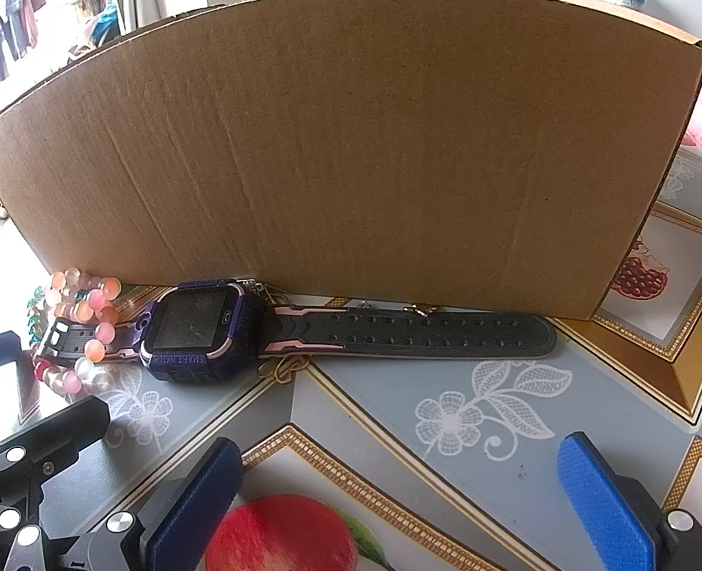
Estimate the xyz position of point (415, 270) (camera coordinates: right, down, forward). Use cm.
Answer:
(2.4, -0.6, 14.6)

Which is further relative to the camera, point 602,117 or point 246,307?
point 246,307

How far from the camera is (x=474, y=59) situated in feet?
0.265

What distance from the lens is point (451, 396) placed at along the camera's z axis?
0.440ft

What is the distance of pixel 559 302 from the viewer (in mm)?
141

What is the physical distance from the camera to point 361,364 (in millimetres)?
149

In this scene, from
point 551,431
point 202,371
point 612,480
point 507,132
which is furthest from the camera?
point 202,371

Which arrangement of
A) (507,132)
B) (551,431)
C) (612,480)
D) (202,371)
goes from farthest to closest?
(202,371)
(551,431)
(507,132)
(612,480)

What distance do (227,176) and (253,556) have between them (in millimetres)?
127

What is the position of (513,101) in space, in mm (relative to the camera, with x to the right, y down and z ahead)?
(40, -49, 86)

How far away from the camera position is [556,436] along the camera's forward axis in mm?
116

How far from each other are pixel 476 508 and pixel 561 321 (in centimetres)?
8.8

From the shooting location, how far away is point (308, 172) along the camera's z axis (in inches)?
4.80

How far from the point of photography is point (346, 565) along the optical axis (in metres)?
0.097

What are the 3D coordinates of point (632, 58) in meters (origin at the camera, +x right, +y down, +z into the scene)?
(0.064, -0.059, 0.064)

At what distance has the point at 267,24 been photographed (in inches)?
3.31

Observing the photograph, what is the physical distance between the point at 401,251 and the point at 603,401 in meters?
0.098

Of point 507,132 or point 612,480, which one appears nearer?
point 612,480

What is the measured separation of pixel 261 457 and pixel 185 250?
0.096 m

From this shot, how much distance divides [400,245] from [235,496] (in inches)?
4.19

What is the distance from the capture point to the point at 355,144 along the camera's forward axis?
0.110m
